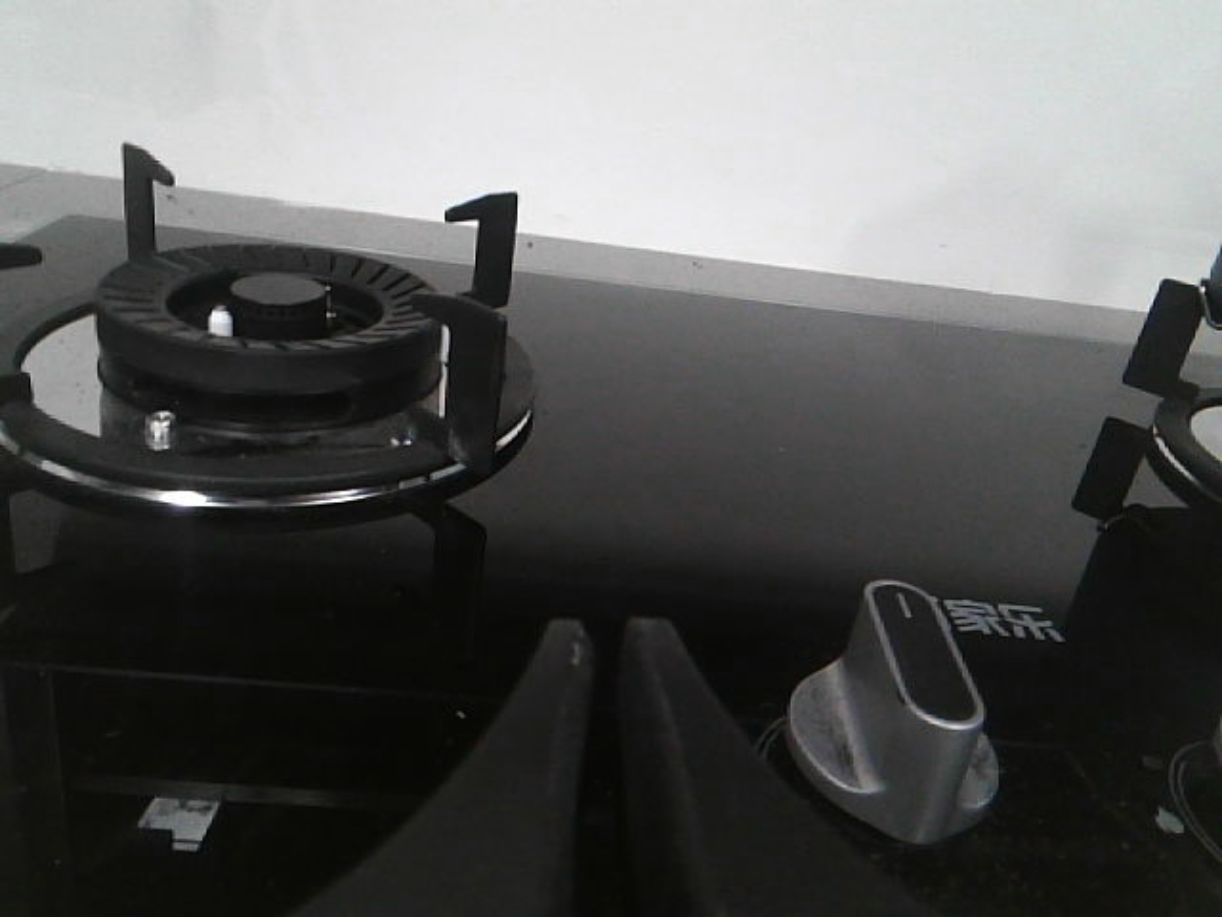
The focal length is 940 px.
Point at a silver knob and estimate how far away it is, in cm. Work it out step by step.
Position in the image: (898, 707)
Opposite edges: (847, 812), (959, 650)
Size in pixels = √((959 - 847)² + (812 - 650)²) = 197 px
True size ≈ 3.8 cm
Distance = focal length × true size / size in pixels = 940 × 3.8 / 197 = 18.1 cm
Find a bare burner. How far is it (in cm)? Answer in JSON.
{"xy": [268, 335], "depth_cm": 30.4}
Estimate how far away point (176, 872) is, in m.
0.161
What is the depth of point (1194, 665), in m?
0.258
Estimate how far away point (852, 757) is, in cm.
18.6
